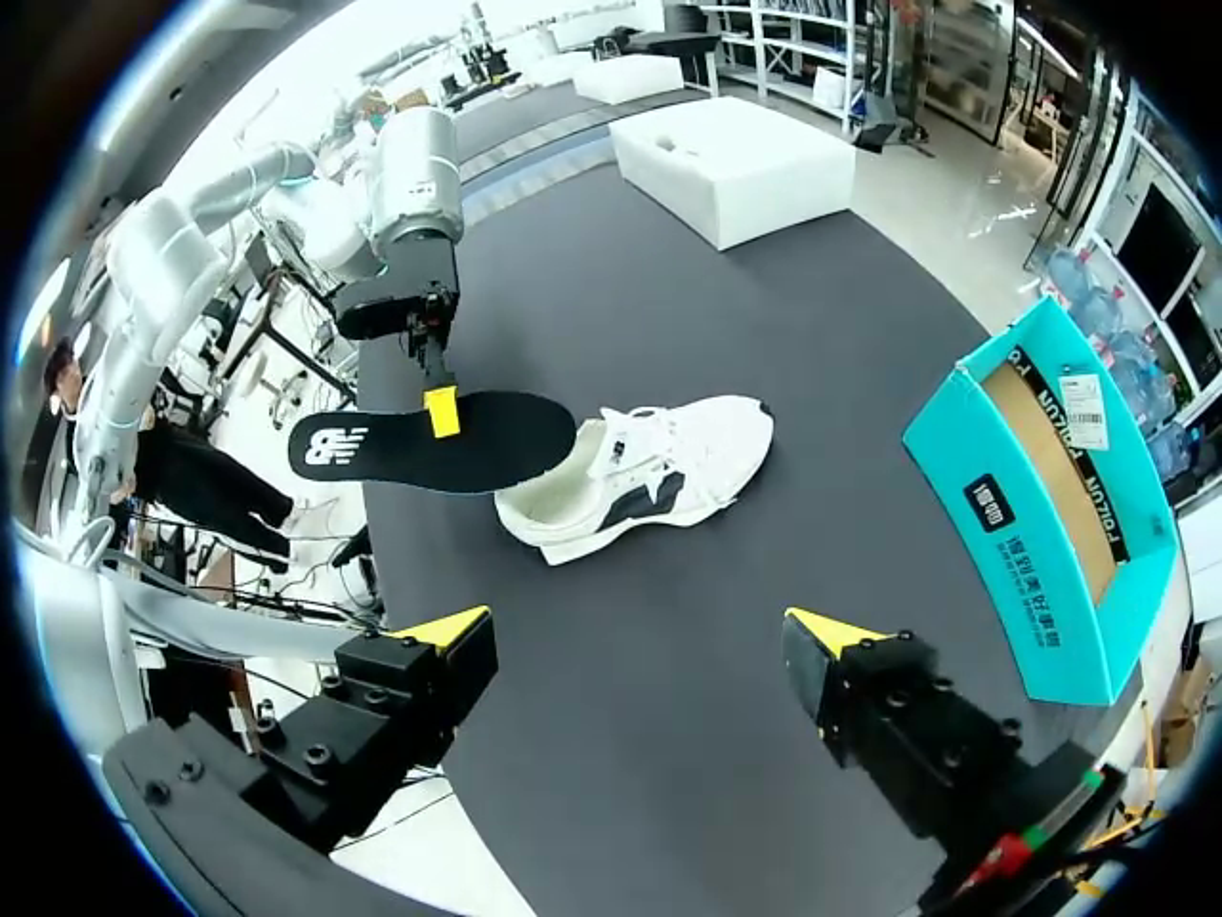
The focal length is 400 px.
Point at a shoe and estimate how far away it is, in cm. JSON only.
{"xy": [659, 469], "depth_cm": 35.9}
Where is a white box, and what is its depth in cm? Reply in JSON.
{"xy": [736, 161], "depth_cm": 44.2}
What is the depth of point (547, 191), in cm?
74.4
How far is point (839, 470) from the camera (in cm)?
40.8
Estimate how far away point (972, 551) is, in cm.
33.2
